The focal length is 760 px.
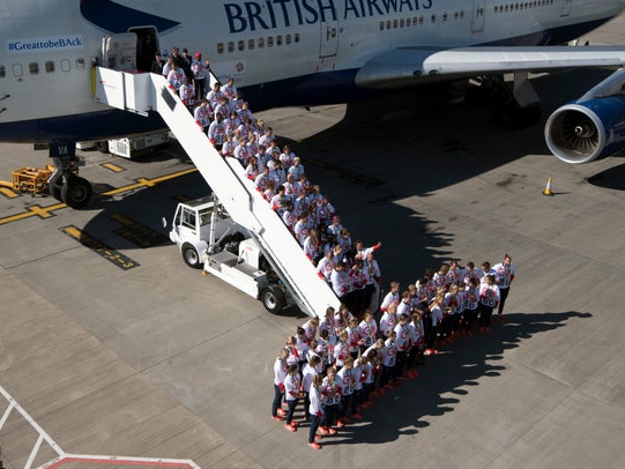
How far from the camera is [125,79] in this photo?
59.1ft

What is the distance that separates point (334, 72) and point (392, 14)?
2909 millimetres

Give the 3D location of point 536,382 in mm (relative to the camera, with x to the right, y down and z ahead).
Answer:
(3978, 2636, 13600)

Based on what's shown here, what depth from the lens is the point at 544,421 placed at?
1261 cm

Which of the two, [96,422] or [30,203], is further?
[30,203]

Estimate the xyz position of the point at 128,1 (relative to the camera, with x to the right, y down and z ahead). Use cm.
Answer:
(-456, -578, 1866)

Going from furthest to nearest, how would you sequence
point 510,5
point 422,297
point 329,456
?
point 510,5 > point 422,297 > point 329,456

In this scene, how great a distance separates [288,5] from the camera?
2163 cm

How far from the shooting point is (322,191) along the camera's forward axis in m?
21.6

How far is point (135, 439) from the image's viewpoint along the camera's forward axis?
11951mm

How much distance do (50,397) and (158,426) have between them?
2139 mm

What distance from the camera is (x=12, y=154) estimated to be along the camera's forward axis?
24.5 metres

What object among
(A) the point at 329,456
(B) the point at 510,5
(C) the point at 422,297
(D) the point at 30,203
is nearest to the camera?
(A) the point at 329,456

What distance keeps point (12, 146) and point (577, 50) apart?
18.6 metres

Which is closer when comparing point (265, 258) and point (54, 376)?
point (54, 376)

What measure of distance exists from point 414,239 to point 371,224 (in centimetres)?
131

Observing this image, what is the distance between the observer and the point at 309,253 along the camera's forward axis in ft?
48.3

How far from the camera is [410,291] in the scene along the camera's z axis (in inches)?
548

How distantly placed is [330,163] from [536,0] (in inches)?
444

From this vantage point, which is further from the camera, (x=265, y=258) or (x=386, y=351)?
(x=265, y=258)

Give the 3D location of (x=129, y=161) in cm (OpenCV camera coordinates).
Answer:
(-576, -232, 2375)

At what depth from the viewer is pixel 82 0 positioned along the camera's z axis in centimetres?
1801

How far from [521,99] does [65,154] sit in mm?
15717
